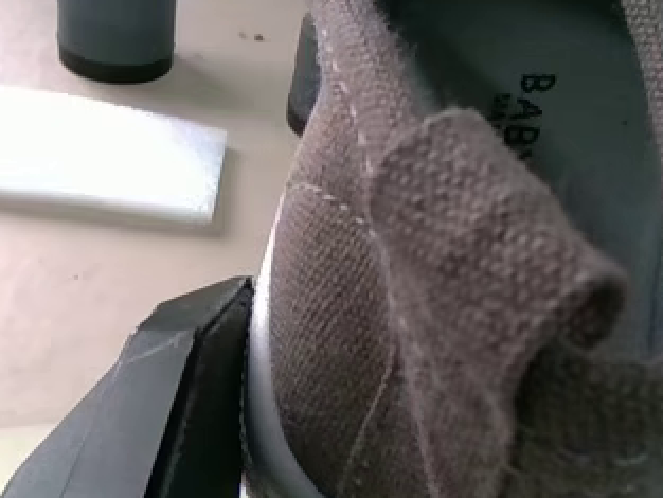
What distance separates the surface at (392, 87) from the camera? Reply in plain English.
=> In camera coordinates, the surface at (392, 87) has a depth of 6.9 cm.
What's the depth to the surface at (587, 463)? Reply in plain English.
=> Along the camera's viewing axis, the surface at (587, 463) is 6.0 cm out.
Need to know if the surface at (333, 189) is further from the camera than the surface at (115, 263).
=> no
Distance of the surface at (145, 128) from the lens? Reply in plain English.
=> Seen from the camera, the surface at (145, 128) lies at a depth of 41.6 cm.
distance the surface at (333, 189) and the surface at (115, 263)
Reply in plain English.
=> The estimated distance from the surface at (115, 263) to the surface at (333, 189) is 27.5 cm.
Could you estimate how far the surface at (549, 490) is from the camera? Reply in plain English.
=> The surface at (549, 490) lies at roughly 6.2 cm from the camera.
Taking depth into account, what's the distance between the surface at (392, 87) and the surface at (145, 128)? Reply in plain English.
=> Measured in 3D, the distance from the surface at (392, 87) to the surface at (145, 128) is 36.3 cm.
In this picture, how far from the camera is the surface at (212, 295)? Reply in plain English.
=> The surface at (212, 295) has a depth from the camera of 9.3 cm.
